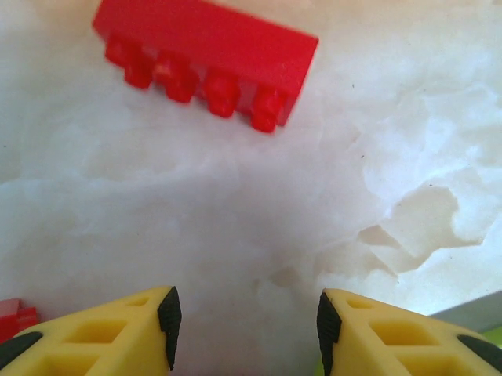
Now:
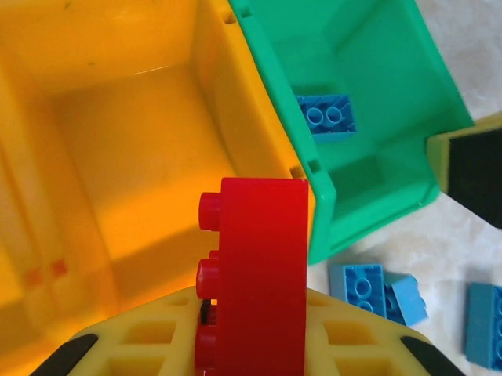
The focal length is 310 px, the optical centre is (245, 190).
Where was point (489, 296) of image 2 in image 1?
out of view
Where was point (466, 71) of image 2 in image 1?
out of view
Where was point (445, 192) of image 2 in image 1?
out of view
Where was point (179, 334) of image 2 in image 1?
on the gripper
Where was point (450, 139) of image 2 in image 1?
out of view
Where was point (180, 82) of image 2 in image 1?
out of view
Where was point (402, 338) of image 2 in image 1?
on the gripper
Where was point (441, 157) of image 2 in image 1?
out of view
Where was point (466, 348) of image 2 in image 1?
out of view
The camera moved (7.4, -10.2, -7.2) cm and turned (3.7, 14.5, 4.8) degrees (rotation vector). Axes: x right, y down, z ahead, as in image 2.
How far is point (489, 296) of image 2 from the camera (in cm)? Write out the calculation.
In image 1: out of view, so can't triangulate
Depth: about 24.5 cm
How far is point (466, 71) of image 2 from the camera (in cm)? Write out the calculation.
In image 1: out of view, so can't triangulate
Depth: about 30.7 cm
